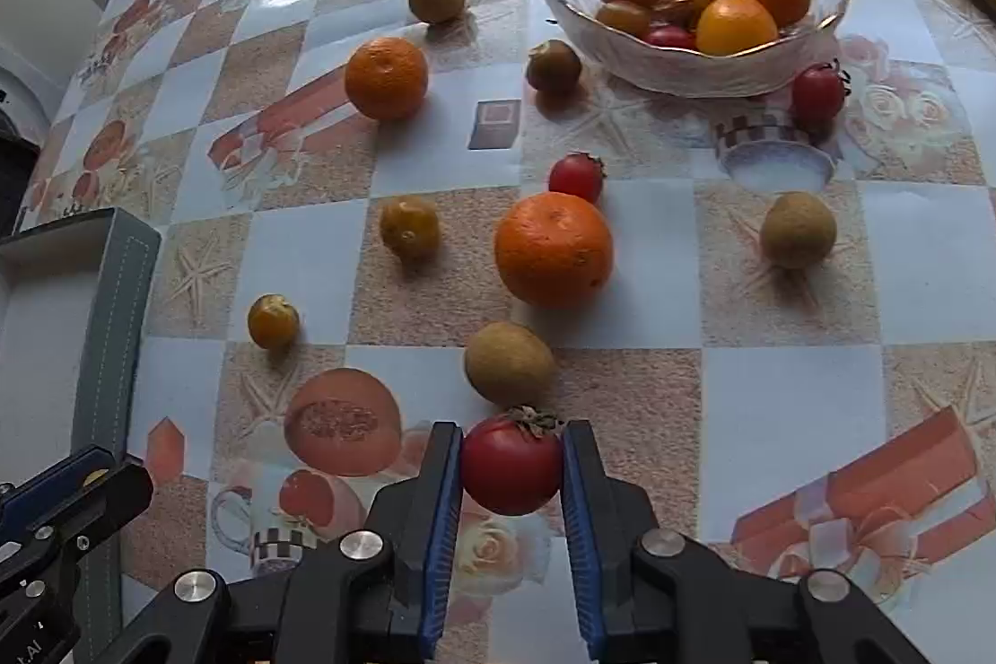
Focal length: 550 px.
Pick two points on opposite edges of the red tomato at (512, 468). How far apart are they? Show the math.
Physical size ≈ 2.3 cm
Opposite edges: (512, 408), (512, 516)
Apparent size = 516 − 408 = 108 px
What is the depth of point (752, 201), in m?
0.183
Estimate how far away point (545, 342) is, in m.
0.188
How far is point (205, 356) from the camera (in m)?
0.226
